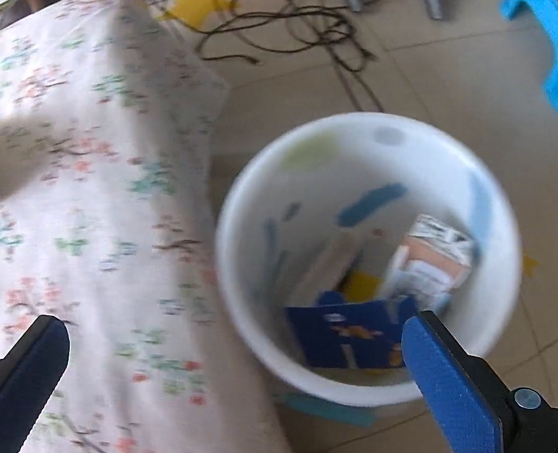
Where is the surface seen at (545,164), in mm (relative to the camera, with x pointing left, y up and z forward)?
(-491, 100, 539)

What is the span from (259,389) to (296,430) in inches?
11.39

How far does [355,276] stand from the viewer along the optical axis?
373 mm

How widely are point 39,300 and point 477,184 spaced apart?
0.306 meters

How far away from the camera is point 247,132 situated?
0.585 m

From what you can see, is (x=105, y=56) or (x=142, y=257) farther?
(x=105, y=56)

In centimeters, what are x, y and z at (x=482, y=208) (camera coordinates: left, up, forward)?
(-14.3, 1.0, 23.0)

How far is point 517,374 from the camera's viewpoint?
42.7cm

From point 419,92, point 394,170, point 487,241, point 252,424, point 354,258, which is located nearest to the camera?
point 252,424

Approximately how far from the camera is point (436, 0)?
2.064 feet

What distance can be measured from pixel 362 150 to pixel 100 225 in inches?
7.71

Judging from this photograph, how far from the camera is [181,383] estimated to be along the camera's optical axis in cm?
18.2

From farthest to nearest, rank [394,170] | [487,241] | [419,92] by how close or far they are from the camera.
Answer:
[419,92]
[394,170]
[487,241]

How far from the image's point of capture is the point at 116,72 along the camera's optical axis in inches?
10.26

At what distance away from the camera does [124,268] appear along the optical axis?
0.691ft

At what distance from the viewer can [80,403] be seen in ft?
0.580

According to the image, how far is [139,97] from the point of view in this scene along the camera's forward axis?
0.256 m

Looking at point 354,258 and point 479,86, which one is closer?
point 354,258

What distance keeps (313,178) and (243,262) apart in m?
0.094

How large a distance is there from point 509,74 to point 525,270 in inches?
16.06

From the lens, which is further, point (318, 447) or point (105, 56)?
point (318, 447)

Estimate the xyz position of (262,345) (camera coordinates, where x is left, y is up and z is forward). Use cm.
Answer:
(0.8, -6.7, 20.0)

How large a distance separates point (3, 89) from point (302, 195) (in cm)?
30.0
